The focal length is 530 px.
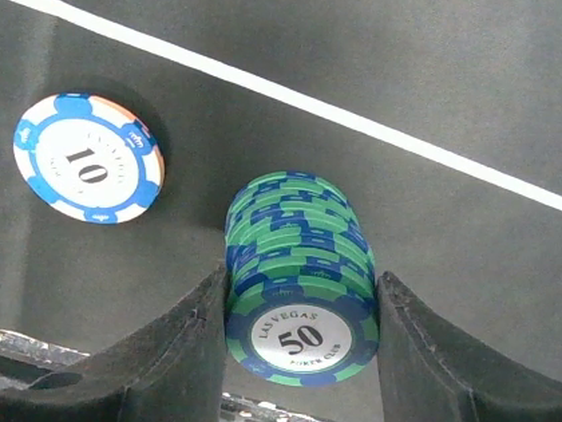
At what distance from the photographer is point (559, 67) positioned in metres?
0.13

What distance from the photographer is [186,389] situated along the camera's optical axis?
0.09 m

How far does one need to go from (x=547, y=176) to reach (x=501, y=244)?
0.087ft

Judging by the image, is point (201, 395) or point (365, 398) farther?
point (365, 398)

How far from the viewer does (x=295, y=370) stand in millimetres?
140

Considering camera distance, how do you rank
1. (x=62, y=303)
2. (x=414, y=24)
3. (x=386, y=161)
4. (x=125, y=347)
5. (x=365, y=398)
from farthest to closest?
(x=365, y=398)
(x=62, y=303)
(x=386, y=161)
(x=414, y=24)
(x=125, y=347)

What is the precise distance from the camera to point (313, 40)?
0.430 feet

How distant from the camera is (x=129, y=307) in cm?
19.2

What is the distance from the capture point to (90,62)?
13.9cm

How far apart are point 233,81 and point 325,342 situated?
0.235 feet

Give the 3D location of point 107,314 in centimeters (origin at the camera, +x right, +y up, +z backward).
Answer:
(-6.3, -3.8, -19.5)

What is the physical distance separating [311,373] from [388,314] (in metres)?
0.03

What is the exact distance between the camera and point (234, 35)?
132mm

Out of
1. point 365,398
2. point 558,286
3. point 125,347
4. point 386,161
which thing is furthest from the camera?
point 365,398

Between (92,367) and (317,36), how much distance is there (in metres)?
0.09

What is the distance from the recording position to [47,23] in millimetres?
134

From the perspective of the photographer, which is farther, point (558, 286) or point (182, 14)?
point (558, 286)

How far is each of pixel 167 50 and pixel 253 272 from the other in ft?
0.20

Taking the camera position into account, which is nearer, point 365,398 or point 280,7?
point 280,7

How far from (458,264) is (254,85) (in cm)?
8.7

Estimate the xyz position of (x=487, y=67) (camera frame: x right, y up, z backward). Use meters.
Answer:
(0.053, 0.036, -0.131)

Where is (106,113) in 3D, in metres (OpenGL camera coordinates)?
(-0.045, 0.025, -0.137)

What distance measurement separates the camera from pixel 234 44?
0.438 feet
